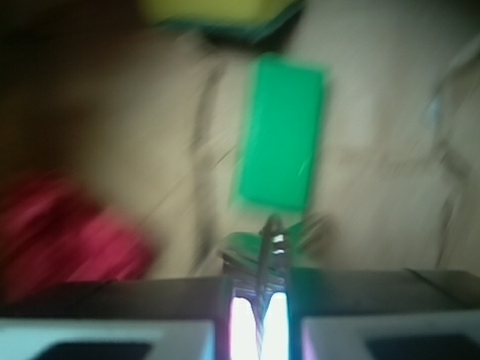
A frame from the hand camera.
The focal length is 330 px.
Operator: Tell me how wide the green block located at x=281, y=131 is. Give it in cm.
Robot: 3.0
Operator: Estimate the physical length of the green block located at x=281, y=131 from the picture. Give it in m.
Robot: 0.060
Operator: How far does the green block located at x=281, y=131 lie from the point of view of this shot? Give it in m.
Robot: 0.134
